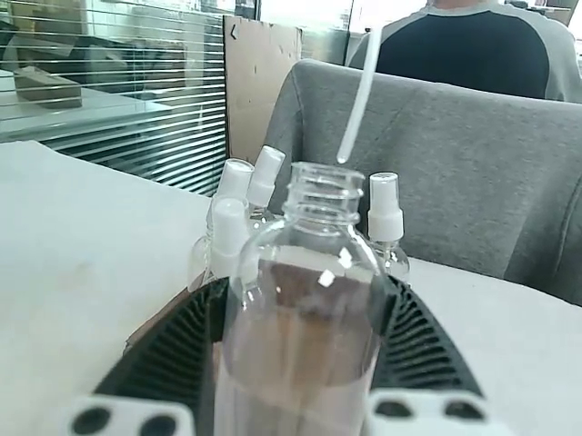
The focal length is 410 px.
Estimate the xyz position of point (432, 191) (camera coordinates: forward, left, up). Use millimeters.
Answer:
(476, -154, 31)

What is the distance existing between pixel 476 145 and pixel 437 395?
41.9cm

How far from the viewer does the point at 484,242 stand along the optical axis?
0.470 meters

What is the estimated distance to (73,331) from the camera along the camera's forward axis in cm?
31.9

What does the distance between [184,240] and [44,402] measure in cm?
22.6

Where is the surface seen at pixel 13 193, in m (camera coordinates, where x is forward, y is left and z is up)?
(0.528, 0.368, 0.033)

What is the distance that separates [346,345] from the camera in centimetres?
11.3

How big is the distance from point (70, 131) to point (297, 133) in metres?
0.674

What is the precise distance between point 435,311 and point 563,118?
236 millimetres

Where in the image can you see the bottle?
(305, 345)

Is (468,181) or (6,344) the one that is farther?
(468,181)

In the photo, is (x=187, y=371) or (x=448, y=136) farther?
(x=448, y=136)

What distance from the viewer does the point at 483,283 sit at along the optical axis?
1.438 ft

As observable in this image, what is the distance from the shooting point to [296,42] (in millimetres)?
1528

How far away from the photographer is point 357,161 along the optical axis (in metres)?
0.516

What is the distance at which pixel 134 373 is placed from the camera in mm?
84

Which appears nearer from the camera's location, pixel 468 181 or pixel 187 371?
pixel 187 371

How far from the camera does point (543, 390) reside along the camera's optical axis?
31.3cm
